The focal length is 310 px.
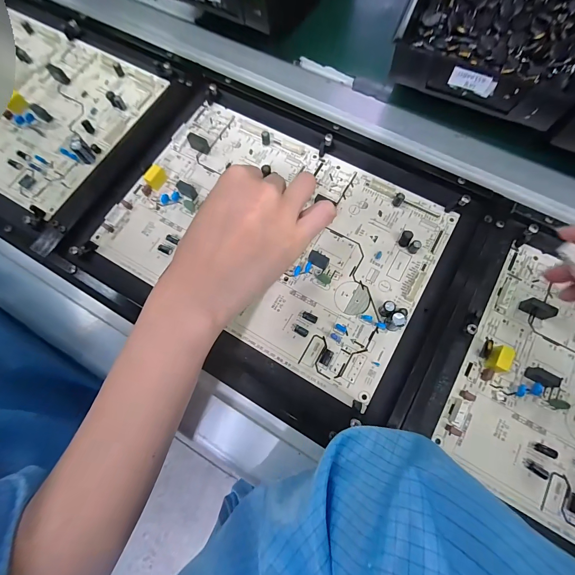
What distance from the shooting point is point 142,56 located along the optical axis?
34.8cm

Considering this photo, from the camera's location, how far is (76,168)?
316 millimetres

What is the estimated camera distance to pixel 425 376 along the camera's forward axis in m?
0.237

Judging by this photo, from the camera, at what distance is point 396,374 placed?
0.245m

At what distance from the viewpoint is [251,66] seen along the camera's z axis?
33.8cm

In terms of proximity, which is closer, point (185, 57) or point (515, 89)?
point (515, 89)

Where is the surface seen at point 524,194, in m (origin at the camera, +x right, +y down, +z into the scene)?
(0.219, -0.086, 0.283)

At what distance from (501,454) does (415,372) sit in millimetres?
82

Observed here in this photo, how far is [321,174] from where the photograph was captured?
1.001ft

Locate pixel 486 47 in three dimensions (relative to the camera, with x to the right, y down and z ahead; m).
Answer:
(0.172, -0.207, 0.265)

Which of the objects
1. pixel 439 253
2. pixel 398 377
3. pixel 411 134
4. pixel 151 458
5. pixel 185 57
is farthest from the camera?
pixel 185 57

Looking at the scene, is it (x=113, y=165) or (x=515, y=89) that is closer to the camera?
(x=515, y=89)

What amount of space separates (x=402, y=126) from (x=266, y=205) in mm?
202

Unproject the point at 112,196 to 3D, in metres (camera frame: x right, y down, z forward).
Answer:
(-0.170, -0.089, 0.300)

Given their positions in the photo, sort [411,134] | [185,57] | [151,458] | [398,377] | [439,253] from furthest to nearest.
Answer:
[185,57], [411,134], [439,253], [398,377], [151,458]

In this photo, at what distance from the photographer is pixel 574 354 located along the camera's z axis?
245 mm

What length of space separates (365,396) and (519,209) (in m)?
0.217

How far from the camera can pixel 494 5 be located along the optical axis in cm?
26.7

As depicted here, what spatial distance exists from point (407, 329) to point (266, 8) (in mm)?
315

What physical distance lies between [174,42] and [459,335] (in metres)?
0.427

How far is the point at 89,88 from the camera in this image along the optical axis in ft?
1.130

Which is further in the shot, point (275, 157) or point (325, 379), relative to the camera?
point (275, 157)

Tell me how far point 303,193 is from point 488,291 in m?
0.181
